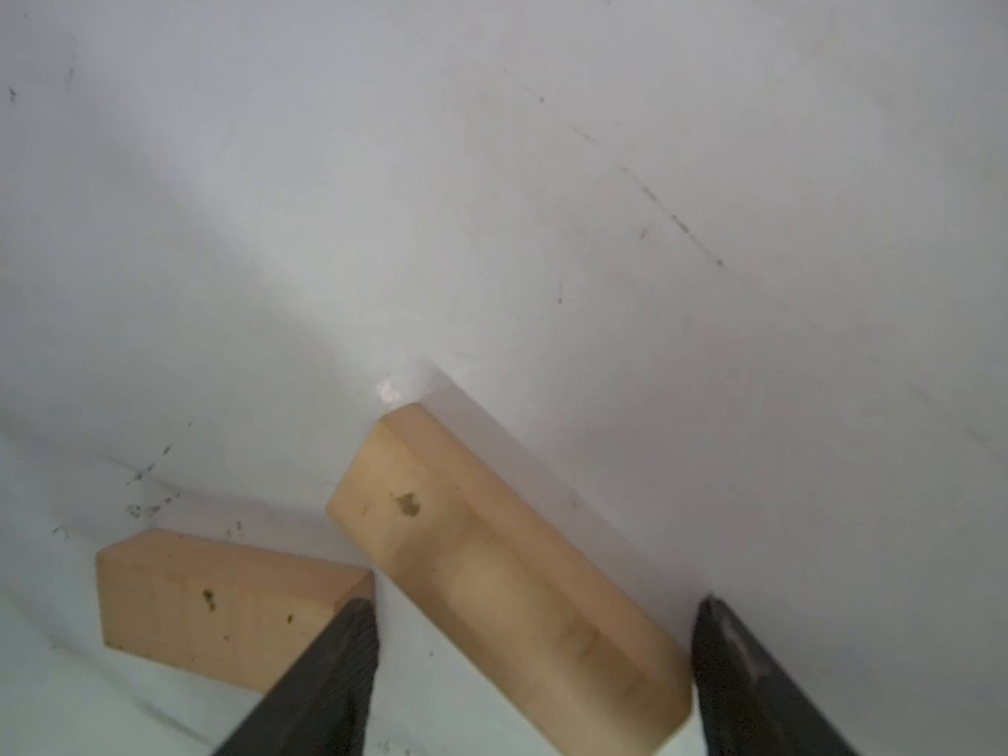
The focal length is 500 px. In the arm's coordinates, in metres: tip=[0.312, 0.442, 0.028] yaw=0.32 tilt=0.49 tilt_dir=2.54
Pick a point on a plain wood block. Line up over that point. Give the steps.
Plain wood block: pixel (506, 591)
Going straight down, the gripper lands at: (527, 626)
Offset right in the image ≈ -0.004 m
Offset up in the image ≈ 0.006 m
Image right, in the arm's axes = (cos(yaw), sin(yaw)) = (cos(0.32), sin(0.32)) = (0.949, 0.315)
Image up, in the arm's axes = (-sin(yaw), cos(yaw)) = (-0.315, 0.949)
Move = offset right × image right + offset up × image up = -0.004 × (0.949, 0.315) + 0.006 × (-0.315, 0.949) = (-0.006, 0.004) m
Target = tip + move = (0.312, 0.442) + (-0.006, 0.004) = (0.306, 0.446) m
Length of the move = √((-0.006)² + 0.004²) = 0.007 m
Lined up before moving (within 0.02 m)? 0.007 < 0.02, so yes
